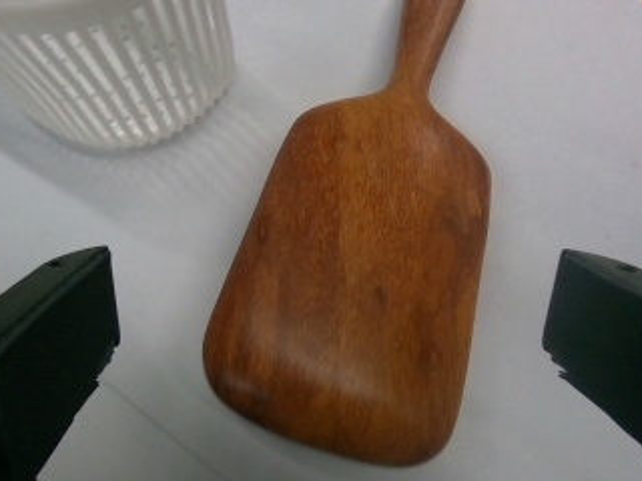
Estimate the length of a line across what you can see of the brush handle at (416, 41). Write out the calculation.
Actual size ~ 2.0 cm
Edge pixels: (401, 35), (442, 51)
Size in the image = sqrt((442 - 401)**2 + (51 - 35)**2) = 44 px
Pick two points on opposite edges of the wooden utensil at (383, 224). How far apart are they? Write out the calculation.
Actual size ~ 8.0 cm
Edge pixels: (259, 200), (481, 244)
Size in the image = sqrt((481 - 259)**2 + (244 - 200)**2) = 226 px
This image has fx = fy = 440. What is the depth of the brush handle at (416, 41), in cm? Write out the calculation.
Distance from the camera = focal length * actual size / size in the image = 440 * 2.0 / 44 = 20.0 cm
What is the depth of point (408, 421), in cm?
12.7
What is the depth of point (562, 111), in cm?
20.7
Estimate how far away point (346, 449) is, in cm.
12.8
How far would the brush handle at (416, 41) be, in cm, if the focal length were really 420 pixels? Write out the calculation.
Distance from the camera = focal length * actual size / size in the image = 420 * 2.0 / 44 = 19.1 cm
